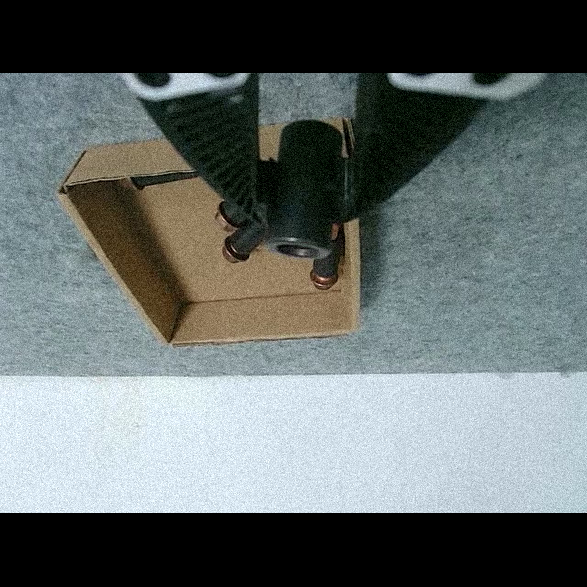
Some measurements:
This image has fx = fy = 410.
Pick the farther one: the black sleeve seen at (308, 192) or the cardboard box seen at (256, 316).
cardboard box
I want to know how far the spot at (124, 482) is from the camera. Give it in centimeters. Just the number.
40
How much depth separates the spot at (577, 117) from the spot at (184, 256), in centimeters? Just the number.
9
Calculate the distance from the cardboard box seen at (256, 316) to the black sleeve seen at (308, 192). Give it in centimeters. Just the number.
22
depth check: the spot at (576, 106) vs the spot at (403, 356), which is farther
spot at (403, 356)
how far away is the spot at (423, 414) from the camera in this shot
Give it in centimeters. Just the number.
42
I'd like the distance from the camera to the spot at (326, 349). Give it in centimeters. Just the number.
41
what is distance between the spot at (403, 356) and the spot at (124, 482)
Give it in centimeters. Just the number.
30
